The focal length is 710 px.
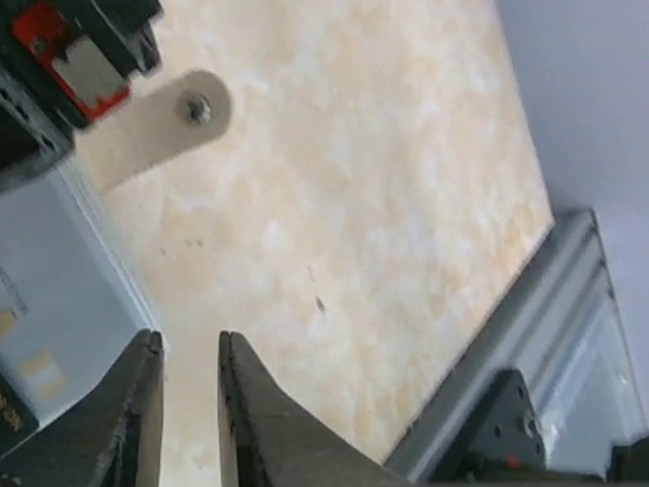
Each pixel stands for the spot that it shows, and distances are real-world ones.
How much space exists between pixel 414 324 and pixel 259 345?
12.2cm

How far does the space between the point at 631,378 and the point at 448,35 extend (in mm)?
365

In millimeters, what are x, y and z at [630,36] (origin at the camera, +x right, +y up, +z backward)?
(211, 146, -549)

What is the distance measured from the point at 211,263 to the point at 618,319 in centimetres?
48.1

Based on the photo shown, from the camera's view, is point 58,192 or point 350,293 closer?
point 58,192

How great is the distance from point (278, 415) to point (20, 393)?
10.1 cm

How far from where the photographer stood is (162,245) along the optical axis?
0.240 meters

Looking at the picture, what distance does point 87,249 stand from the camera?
18.6cm

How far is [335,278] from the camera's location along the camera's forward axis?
1.060 ft

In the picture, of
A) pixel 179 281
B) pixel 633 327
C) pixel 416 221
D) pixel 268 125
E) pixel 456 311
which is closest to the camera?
pixel 179 281

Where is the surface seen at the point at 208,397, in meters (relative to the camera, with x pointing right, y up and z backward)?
(-0.042, -0.056, -0.251)

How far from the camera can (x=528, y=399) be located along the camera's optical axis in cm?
45.8

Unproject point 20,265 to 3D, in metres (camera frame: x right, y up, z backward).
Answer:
(-0.078, -0.006, -0.171)

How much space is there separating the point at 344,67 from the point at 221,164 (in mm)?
105

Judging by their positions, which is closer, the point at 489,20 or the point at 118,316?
the point at 118,316

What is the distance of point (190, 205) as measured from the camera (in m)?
0.253

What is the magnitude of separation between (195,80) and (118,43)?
0.401 feet

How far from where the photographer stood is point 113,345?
0.191 meters

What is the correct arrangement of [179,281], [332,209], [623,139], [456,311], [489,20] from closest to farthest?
[179,281] → [332,209] → [456,311] → [489,20] → [623,139]

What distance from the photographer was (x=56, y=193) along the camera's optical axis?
17.9cm

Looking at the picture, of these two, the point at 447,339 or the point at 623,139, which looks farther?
the point at 623,139

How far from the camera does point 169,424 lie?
0.770ft

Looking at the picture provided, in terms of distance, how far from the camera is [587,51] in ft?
1.855
